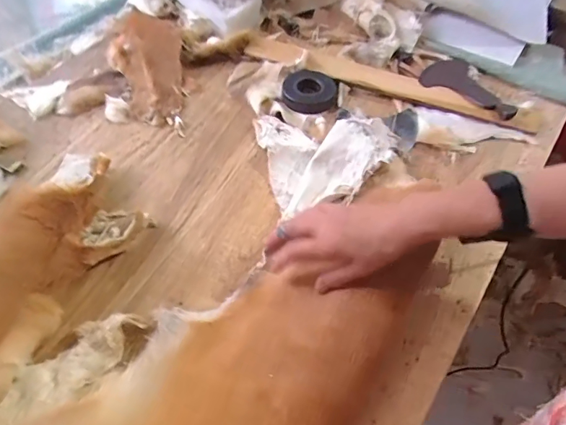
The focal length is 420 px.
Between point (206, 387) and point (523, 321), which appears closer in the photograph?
point (206, 387)

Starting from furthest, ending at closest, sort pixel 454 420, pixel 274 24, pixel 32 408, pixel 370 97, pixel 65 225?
pixel 454 420
pixel 274 24
pixel 370 97
pixel 65 225
pixel 32 408

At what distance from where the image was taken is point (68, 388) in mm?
420

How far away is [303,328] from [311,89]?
16.08 inches

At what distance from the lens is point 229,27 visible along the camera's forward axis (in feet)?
2.535

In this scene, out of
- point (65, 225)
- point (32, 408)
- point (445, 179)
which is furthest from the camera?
point (445, 179)

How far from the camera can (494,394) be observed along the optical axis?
1.190m

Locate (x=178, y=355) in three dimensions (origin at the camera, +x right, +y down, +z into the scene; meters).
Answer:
(-0.110, 0.150, 0.442)

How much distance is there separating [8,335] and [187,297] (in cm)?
18.6

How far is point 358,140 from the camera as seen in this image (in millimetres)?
585

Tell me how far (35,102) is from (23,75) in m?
0.124

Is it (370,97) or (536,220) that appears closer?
(536,220)

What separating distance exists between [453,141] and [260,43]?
38.0 centimetres

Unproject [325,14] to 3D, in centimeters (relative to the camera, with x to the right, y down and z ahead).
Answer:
(7.9, -37.4, 80.7)

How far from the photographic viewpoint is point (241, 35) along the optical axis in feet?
2.479

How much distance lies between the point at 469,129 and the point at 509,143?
5.8 centimetres

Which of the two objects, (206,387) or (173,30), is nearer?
(206,387)

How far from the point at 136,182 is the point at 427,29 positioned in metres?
0.558

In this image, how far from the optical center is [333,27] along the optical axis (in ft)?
2.613

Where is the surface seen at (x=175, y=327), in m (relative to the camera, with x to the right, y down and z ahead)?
(-0.118, 0.126, 0.459)

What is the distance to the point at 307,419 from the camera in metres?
0.386

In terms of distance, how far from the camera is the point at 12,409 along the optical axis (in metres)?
0.400

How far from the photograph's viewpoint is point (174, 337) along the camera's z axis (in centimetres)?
45.3
